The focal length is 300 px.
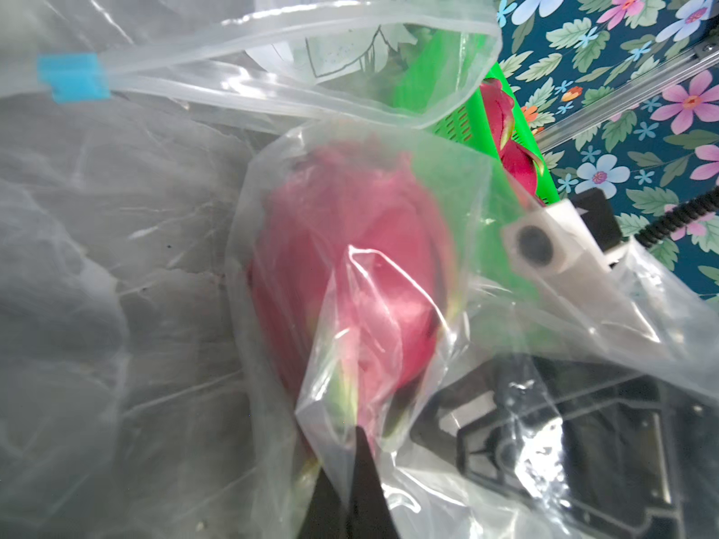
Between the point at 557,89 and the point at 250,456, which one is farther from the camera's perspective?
the point at 557,89

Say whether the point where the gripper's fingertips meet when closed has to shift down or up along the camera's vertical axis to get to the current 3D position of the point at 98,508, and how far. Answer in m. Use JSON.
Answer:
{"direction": "down", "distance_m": 0.018}

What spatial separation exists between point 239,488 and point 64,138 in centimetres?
14.3

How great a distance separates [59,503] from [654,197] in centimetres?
86.6

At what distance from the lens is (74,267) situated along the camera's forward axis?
0.101 metres

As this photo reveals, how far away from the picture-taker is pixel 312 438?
3.17 inches

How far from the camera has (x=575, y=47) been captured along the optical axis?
500 millimetres

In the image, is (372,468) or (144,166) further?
(144,166)

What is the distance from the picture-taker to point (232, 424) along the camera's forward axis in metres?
0.126

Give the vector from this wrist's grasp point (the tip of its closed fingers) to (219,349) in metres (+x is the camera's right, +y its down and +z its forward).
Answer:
(-0.059, -0.018, 0.035)

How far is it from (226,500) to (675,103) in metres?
0.890

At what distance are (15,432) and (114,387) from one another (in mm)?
23

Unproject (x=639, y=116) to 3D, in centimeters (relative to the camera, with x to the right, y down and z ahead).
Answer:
(56.6, -29.0, 62.1)

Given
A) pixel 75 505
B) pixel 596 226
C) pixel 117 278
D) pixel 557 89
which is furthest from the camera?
pixel 557 89

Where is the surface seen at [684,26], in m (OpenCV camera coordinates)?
(0.533, -0.373, 0.507)

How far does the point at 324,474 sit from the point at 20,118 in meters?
0.147

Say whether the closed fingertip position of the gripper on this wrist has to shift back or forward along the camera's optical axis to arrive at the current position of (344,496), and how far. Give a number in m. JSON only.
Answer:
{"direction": "back", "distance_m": 0.028}

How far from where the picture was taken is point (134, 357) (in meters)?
0.107

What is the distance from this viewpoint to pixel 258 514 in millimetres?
123

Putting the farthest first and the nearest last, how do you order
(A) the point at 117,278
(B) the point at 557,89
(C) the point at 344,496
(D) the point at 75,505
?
(B) the point at 557,89, (A) the point at 117,278, (D) the point at 75,505, (C) the point at 344,496

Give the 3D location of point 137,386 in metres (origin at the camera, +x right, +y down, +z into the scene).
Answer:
(-0.080, 0.039, 0.106)

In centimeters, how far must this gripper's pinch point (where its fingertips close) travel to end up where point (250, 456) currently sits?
6.0

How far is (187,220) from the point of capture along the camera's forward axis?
135mm

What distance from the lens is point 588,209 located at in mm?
143

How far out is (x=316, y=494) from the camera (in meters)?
0.067

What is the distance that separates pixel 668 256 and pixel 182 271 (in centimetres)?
81.0

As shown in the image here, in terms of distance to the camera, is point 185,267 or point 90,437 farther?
point 185,267
